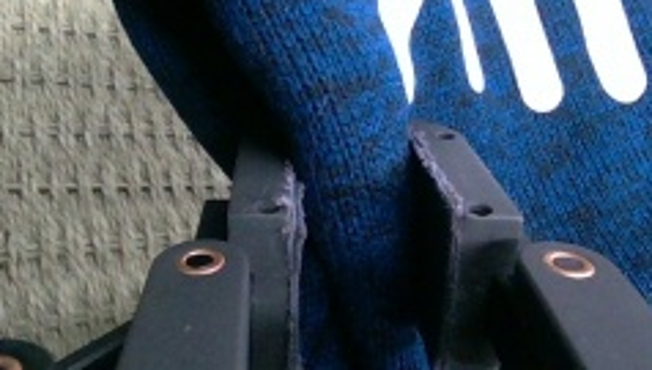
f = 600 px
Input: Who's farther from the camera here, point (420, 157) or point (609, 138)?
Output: Point (609, 138)
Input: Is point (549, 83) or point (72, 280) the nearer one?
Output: Point (549, 83)
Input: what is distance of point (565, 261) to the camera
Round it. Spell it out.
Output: Seven centimetres
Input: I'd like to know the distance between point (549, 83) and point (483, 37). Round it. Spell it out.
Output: Two centimetres
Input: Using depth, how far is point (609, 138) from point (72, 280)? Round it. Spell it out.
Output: Nineteen centimetres
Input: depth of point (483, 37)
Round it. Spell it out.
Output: Thirteen centimetres
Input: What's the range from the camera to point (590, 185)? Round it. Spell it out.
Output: Fourteen centimetres
